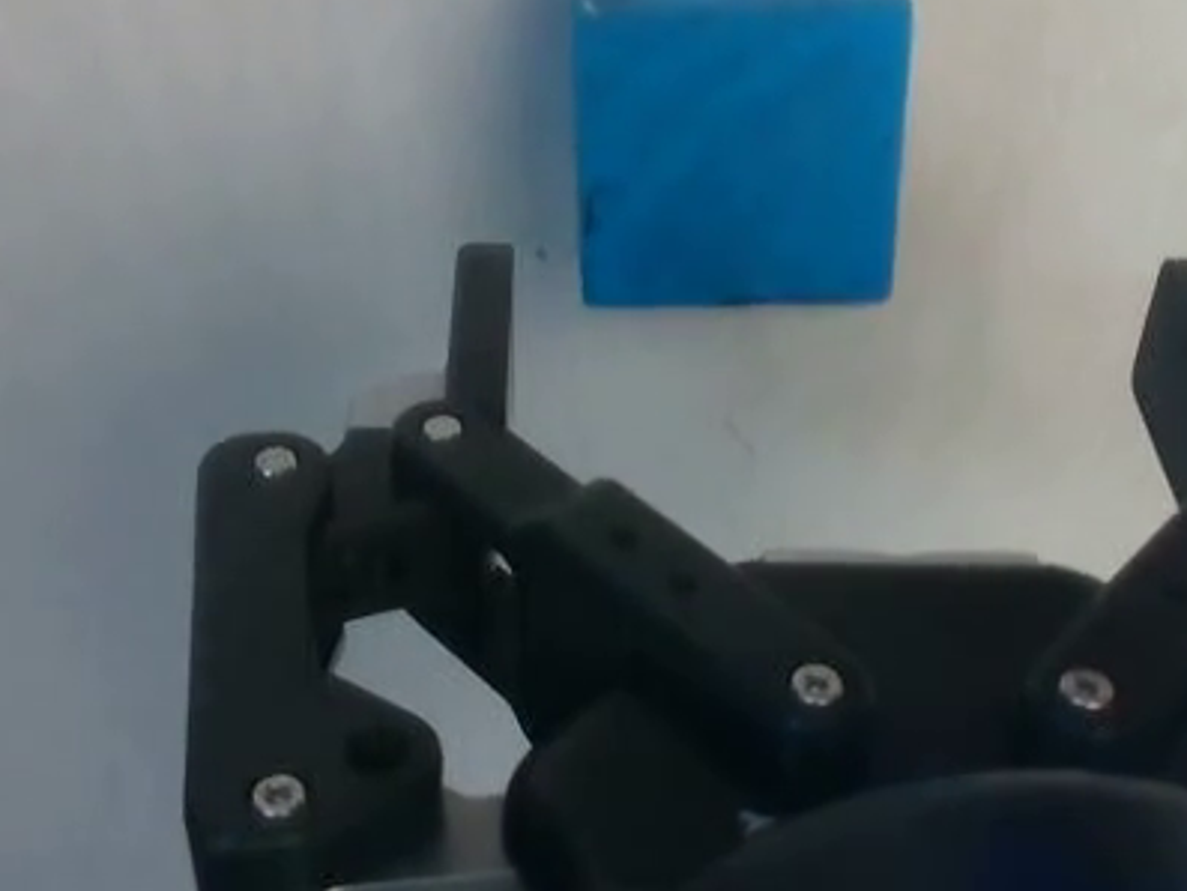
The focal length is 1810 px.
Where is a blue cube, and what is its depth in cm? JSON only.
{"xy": [737, 91], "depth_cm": 26.4}
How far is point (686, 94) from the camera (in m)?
0.264
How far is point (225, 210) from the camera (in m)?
0.333
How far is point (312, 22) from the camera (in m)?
0.312
